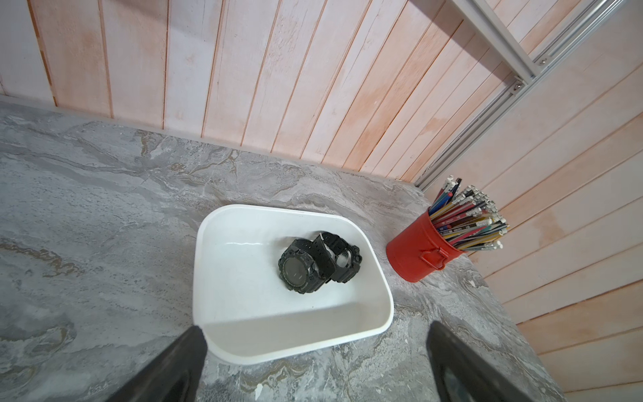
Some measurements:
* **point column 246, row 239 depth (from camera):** 31.2 centimetres.
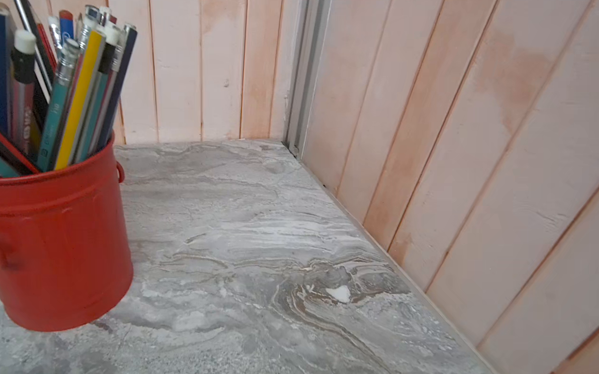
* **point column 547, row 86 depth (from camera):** 25.1 centimetres.
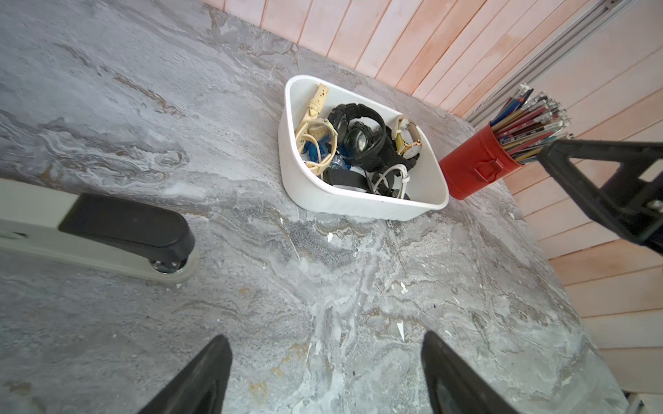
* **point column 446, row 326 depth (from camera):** 30.8 centimetres.
